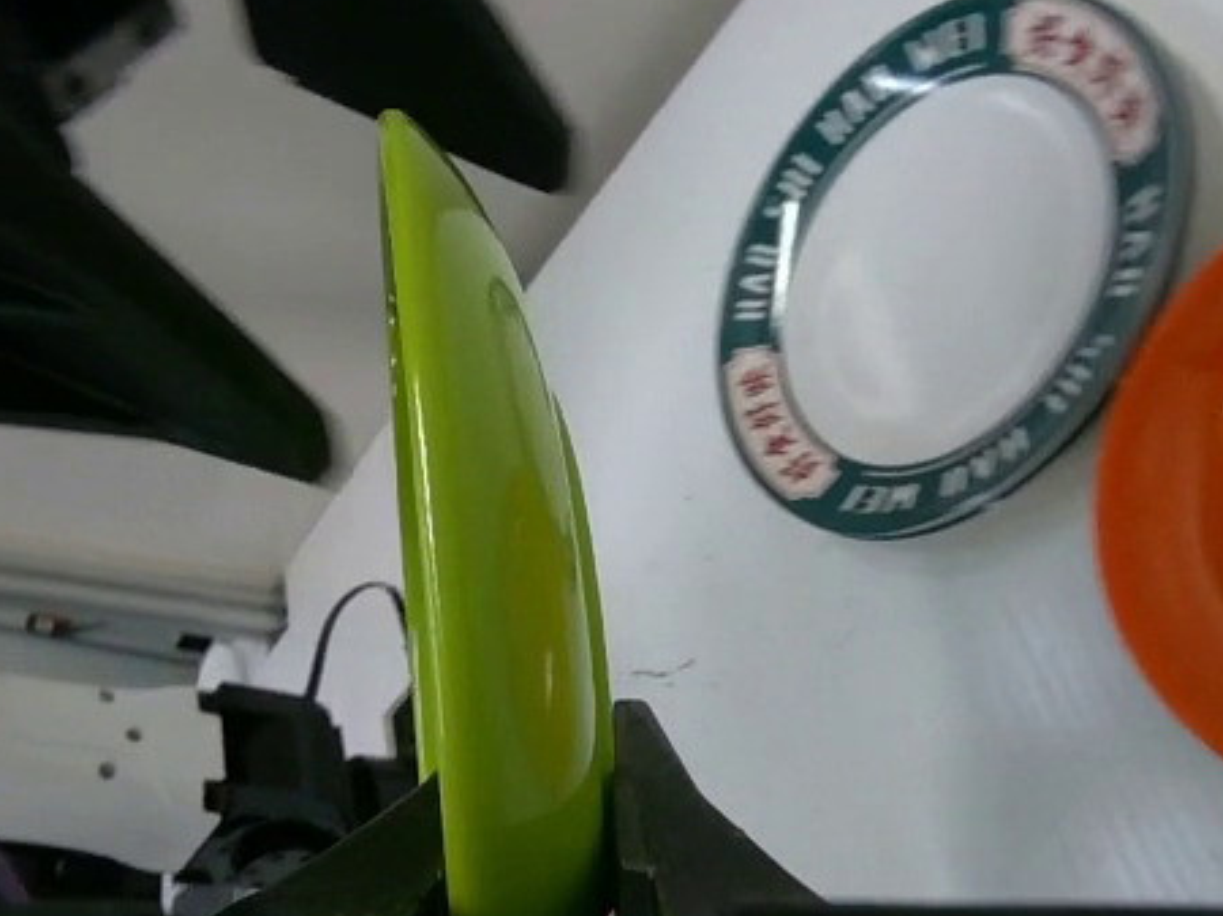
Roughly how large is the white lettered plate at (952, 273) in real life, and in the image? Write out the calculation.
Actual span ≈ 17.6 cm
Edge pixels: (799, 516), (1101, 3)
Span in pixels = √((1101 − 799)² + (516 − 3)²) = 595 px
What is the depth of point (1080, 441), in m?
0.310
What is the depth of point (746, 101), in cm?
46.9
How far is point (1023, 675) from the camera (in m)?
0.314
